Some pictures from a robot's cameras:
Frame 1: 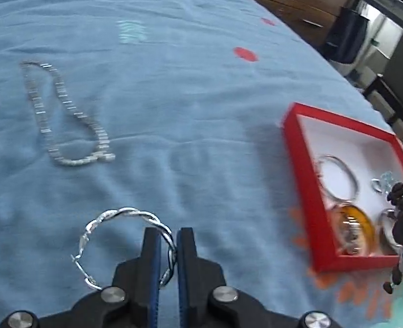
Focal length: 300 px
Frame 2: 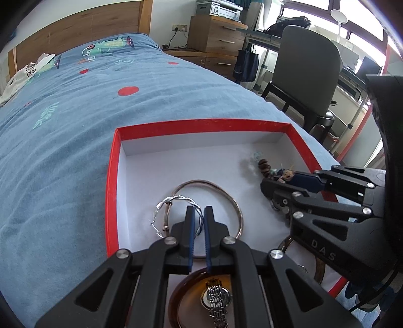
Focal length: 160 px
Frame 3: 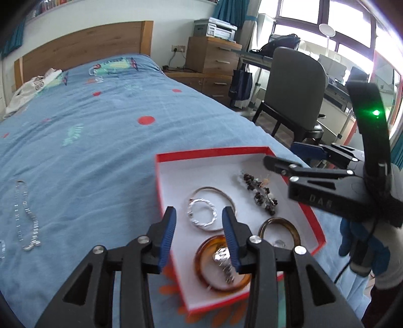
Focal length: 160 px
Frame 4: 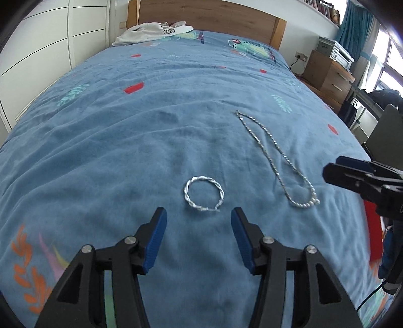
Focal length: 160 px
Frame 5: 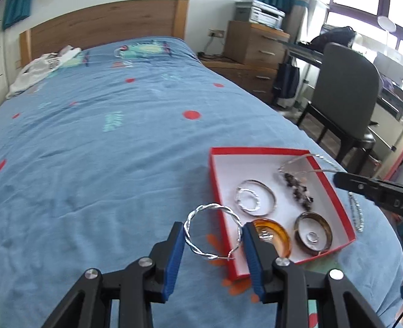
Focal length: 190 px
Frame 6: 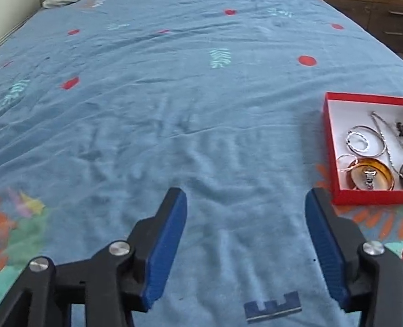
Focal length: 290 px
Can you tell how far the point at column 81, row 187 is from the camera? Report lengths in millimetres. roughly 397 mm
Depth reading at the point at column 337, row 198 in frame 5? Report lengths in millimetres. roughly 248 mm
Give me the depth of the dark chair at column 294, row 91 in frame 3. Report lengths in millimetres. roughly 685 mm
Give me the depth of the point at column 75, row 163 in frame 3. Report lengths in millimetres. roughly 222 mm
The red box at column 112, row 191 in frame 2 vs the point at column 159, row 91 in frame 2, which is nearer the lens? the red box at column 112, row 191 in frame 2
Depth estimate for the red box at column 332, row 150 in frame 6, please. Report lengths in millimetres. roughly 370 mm
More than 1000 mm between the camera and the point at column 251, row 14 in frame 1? no
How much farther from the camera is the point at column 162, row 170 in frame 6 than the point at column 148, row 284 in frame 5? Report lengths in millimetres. 339 mm
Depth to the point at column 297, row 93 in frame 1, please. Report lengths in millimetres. roughly 458 mm
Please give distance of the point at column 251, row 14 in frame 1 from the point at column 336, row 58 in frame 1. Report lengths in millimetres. roughly 1138 mm
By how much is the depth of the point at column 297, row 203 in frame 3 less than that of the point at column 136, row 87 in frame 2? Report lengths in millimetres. 61 mm
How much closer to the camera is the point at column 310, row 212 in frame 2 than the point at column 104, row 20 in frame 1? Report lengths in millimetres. 362 mm
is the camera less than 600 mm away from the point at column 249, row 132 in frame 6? yes
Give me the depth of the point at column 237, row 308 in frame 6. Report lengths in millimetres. roughly 275 mm
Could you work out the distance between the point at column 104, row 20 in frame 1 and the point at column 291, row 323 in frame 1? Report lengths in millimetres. roughly 508 mm
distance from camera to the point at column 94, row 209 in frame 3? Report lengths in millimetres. roughly 174 mm
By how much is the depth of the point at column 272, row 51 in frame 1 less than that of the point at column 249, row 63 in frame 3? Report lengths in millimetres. 558 mm
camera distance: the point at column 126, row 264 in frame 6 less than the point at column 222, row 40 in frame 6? yes
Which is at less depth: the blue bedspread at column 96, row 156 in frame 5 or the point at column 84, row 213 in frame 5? the point at column 84, row 213 in frame 5
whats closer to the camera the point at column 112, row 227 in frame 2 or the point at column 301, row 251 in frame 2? the point at column 112, row 227 in frame 2
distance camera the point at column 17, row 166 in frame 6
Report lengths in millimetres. roughly 424 mm
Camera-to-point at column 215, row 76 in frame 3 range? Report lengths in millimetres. roughly 1459 mm
